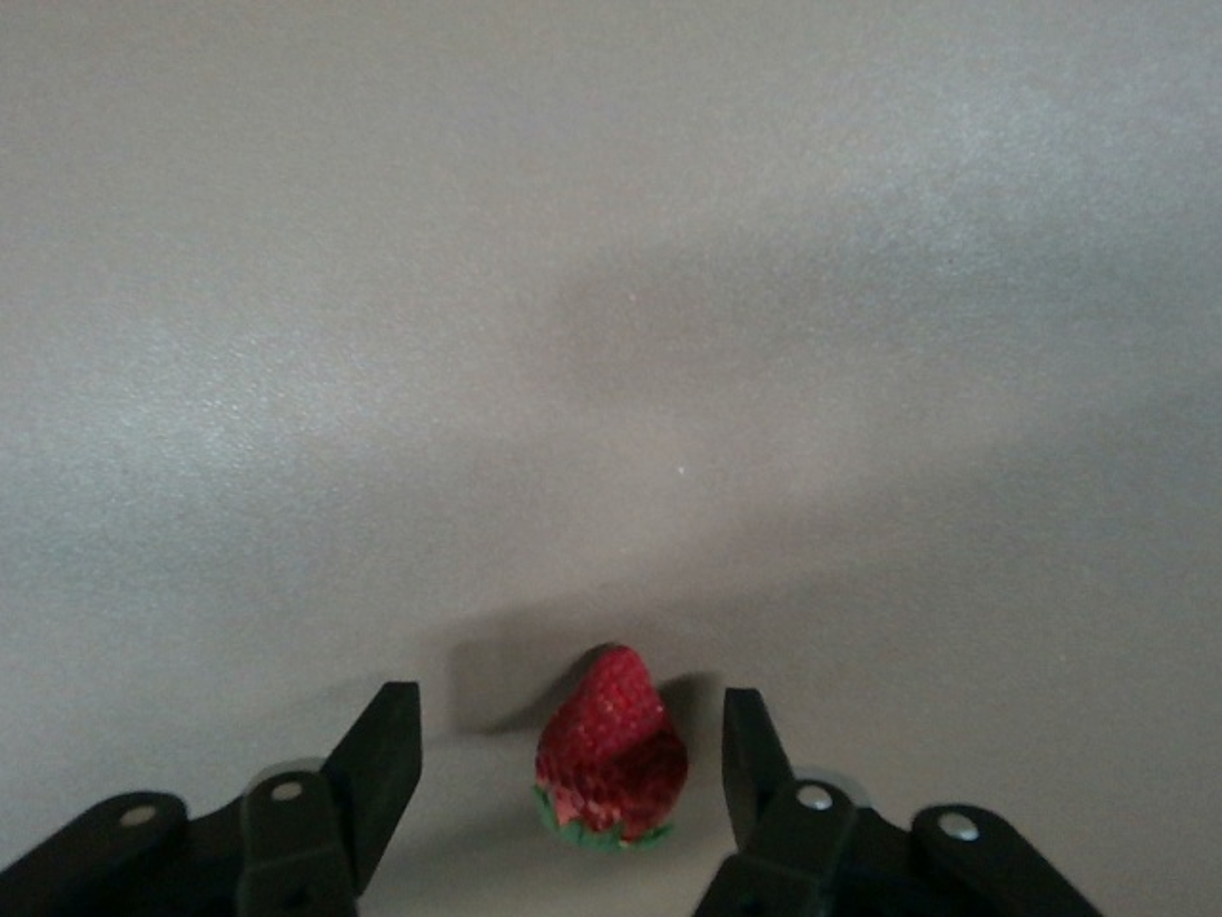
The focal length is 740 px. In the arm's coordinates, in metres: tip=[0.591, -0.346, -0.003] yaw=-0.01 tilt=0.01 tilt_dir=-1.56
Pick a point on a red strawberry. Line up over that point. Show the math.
Red strawberry: pixel (611, 749)
Spot straight below the gripper: (570, 746)
Gap right in the picture: about 0.010 m
Gap up in the picture: about 0.007 m
Picture right, in the arm's axes = (cos(yaw), sin(yaw)) = (cos(-0.01), sin(-0.01)) = (1.000, -0.010)
Picture up, in the arm's axes = (-sin(yaw), cos(yaw)) = (0.010, 1.000)
Move = gap right * picture right + gap up * picture up = 0.010 * (1.000, -0.010) + 0.007 * (0.010, 1.000) = (0.010, 0.007) m
New position = tip + move = (0.591, -0.346) + (0.010, 0.007) = (0.601, -0.339) m
Length of the move = sqrt(0.010^2 + 0.007^2) = 0.012 m
Lined up already (within 0.02 m)? 0.012 < 0.02, so yes
